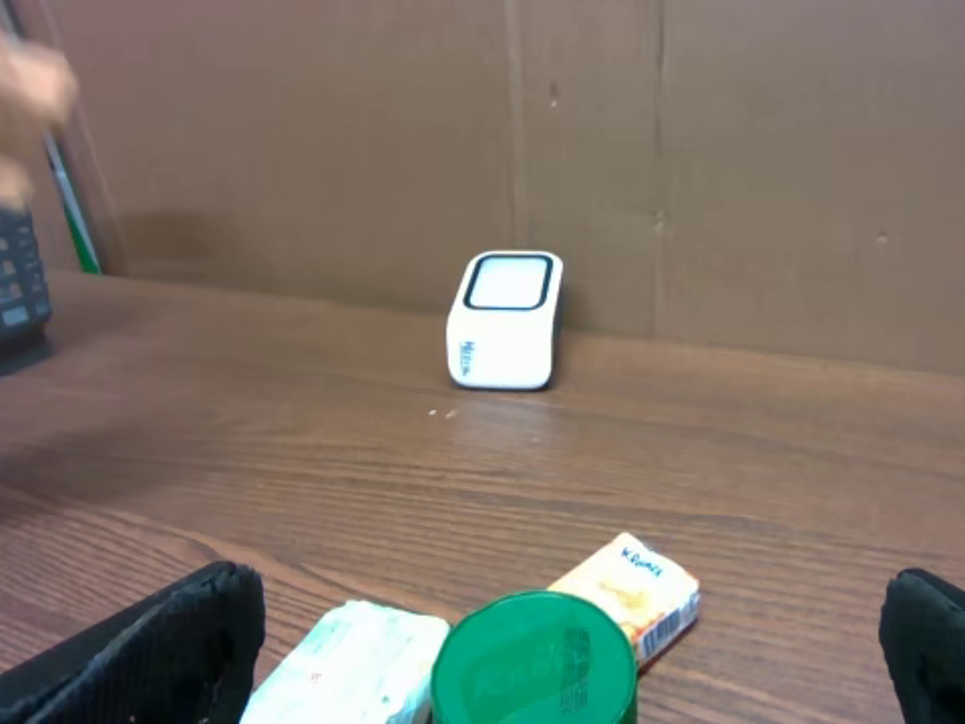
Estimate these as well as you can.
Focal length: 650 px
Do I correct left or right to get aligned with the green-lidded jar? Tell me briefly.

Left, that's it.

With 170 mm more along my pointing direction, would I still be short of the green-lidded jar? (Y/N)

N

